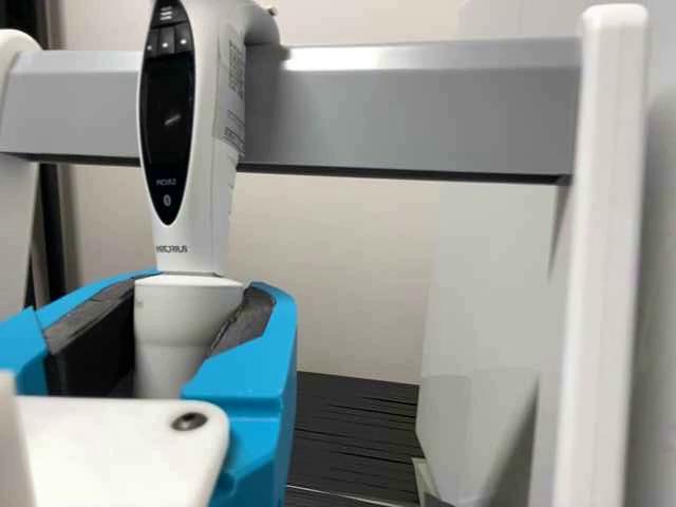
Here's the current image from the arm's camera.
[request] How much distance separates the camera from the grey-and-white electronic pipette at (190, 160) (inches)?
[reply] About 4.9 inches
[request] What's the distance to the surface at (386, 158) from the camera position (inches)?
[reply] About 6.8 inches
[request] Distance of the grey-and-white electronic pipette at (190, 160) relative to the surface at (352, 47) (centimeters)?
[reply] About 8.7 centimeters
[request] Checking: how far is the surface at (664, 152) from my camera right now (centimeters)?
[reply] About 17.2 centimeters
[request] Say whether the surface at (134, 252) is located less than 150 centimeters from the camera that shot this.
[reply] Yes
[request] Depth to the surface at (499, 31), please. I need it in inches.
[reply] About 13.3 inches
